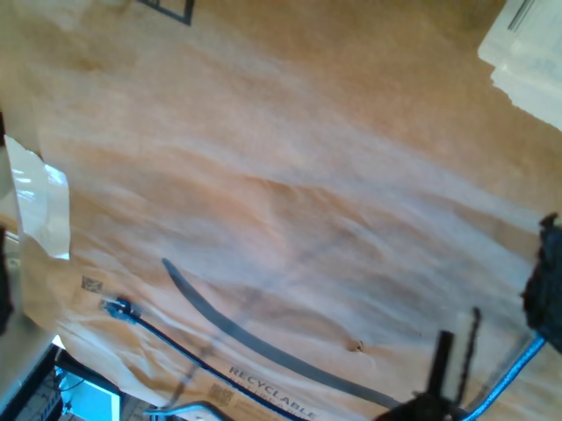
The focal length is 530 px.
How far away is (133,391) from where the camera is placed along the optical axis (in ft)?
1.910

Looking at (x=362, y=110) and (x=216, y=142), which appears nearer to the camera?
(x=362, y=110)

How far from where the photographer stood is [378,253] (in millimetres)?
305

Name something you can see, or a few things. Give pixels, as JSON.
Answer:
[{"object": "cable", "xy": [119, 307]}]

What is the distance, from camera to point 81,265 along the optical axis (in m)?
0.452

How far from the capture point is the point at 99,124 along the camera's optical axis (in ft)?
0.995

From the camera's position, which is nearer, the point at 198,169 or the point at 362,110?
the point at 362,110

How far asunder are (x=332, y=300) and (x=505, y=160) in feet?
0.583

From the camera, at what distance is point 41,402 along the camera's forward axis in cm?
209.4

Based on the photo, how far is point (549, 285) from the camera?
126 mm

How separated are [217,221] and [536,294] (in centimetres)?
23.4

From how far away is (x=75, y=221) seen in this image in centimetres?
40.8

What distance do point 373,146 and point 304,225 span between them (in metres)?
0.092

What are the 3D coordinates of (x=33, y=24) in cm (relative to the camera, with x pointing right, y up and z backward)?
(-11.6, 9.0, -25.5)

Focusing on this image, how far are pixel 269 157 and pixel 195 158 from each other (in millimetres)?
49

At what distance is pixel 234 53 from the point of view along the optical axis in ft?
0.703

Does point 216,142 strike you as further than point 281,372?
No

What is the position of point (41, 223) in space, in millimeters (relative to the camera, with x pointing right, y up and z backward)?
(-189, -7, -430)
